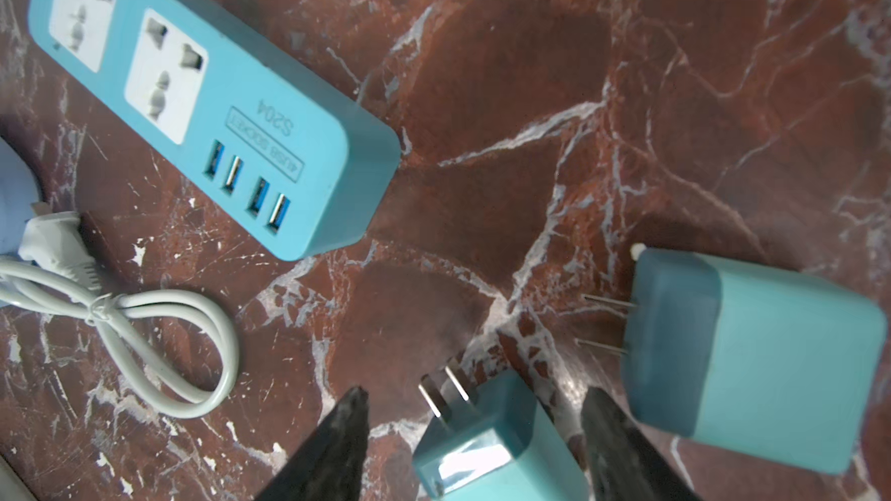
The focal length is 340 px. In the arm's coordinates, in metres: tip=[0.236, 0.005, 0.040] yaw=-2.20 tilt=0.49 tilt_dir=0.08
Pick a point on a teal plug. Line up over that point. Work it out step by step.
Teal plug: at (491, 456)
Spot straight below the gripper: (496, 346)
Offset right in the image ~ 0.008 m
Offset up in the image ~ -0.011 m
Image right, in the arm's axes = (cos(yaw), sin(yaw)) = (cos(-2.20), sin(-2.20)) = (-0.589, -0.808)
Image up, in the arm's axes = (-sin(yaw), cos(yaw)) = (0.808, -0.589)
Move = offset right * image right + offset up * image up = 0.008 * (-0.589, -0.808) + (-0.011) * (0.808, -0.589) = (-0.014, 0.000) m
New position = tip + move = (0.236, 0.005) + (-0.014, 0.000) = (0.222, 0.005) m
Distance to move = sqrt((-0.014)**2 + 0.000**2) = 0.014 m
Lined up already (within 0.02 m)? 0.014 < 0.02, so yes
